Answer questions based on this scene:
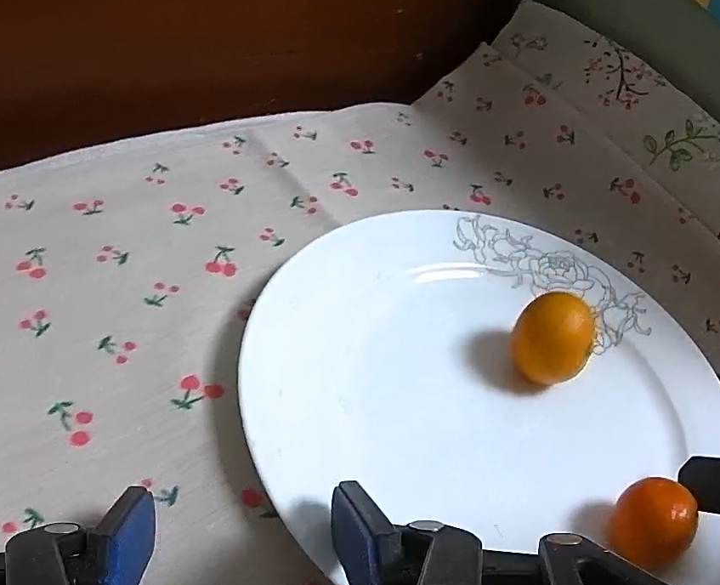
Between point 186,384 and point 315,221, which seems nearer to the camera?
point 186,384

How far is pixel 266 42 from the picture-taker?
33.4 centimetres

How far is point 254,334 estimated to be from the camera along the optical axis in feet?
0.689

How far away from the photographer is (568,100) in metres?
0.346

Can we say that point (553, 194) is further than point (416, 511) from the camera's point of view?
Yes

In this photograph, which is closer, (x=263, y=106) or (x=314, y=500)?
(x=314, y=500)

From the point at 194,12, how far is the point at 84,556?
28.6 centimetres

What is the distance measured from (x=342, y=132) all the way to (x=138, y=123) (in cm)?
11.4

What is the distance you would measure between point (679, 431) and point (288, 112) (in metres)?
0.274

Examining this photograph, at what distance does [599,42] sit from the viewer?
1.107 ft

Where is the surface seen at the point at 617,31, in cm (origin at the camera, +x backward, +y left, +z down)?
(-33.4, -15.8, -15.5)

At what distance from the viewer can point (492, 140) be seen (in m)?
0.373

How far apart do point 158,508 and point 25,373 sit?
0.225 ft

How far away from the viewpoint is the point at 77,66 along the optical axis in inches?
11.41

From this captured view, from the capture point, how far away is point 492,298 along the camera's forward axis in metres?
0.265

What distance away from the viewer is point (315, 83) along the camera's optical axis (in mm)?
367

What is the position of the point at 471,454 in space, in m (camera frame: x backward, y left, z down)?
(-0.205, -0.038, 0.053)

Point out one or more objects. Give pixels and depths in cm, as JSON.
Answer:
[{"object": "light orange", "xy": [553, 339], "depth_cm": 22.3}, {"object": "white plate", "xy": [413, 441], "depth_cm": 20.3}, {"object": "brown wooden headboard", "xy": [116, 16], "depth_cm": 28.2}, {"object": "darker small orange", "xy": [655, 522], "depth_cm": 17.0}]
